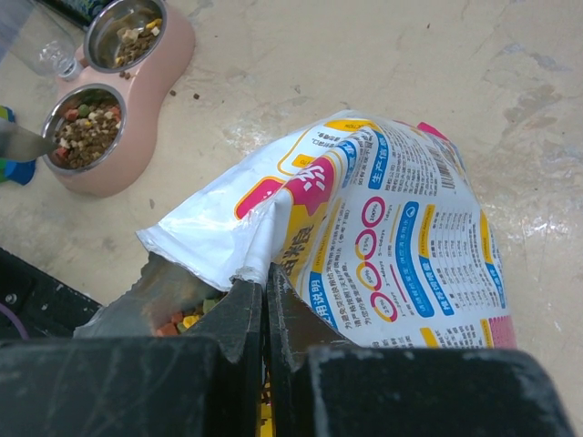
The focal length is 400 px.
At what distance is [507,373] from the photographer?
33mm

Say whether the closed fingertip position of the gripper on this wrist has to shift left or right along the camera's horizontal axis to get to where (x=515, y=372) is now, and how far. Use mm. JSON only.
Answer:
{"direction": "right", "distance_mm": 29}

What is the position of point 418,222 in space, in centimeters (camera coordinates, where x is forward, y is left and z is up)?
(26.0, -8.1, -0.3)

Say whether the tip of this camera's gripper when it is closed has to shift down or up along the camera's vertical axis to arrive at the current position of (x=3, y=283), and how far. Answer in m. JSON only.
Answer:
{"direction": "down", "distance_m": 0.060}

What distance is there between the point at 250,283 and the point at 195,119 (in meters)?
0.457

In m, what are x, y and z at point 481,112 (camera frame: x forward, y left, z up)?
(0.444, -0.207, 0.116)

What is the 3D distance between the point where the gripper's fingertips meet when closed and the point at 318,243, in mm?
54

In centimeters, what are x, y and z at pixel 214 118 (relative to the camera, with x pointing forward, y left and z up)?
(52.6, 10.4, 13.3)

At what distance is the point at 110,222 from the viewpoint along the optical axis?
1.686ft

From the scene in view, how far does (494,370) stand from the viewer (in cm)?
3.3

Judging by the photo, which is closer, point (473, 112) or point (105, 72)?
point (473, 112)

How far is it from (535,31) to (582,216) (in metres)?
0.219

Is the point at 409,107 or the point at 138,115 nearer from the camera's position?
the point at 409,107

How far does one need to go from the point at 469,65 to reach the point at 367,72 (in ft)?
0.375

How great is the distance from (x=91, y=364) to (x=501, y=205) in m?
0.442

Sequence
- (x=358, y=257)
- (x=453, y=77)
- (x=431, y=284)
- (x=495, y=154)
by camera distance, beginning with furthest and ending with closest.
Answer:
(x=453, y=77)
(x=495, y=154)
(x=431, y=284)
(x=358, y=257)

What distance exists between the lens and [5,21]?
0.617 m

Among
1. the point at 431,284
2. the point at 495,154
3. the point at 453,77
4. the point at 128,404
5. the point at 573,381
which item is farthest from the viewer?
the point at 453,77

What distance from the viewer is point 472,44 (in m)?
0.472

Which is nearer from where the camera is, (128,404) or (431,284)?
(128,404)

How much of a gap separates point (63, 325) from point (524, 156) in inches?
22.34

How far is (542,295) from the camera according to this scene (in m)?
0.377

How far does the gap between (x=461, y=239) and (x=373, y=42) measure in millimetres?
315

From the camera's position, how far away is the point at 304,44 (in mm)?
528

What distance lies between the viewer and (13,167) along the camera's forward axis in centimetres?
54.9

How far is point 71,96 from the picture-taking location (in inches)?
20.81

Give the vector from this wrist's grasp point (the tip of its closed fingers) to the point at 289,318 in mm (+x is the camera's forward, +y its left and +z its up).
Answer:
(-56, -10, 5)
